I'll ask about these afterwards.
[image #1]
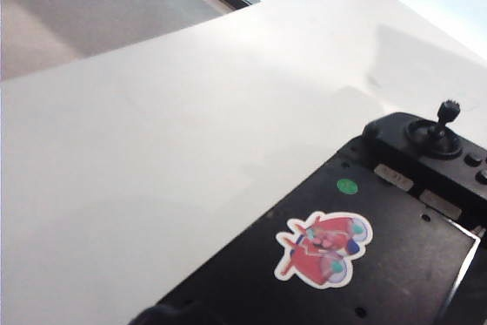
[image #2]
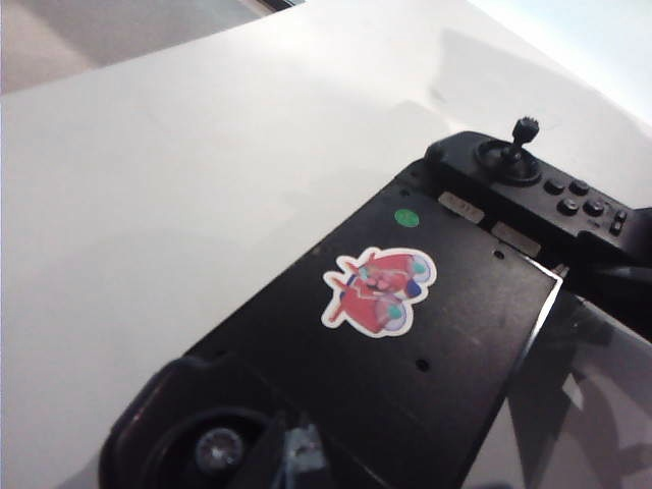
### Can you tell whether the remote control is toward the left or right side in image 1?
right

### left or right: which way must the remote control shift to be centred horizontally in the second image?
left

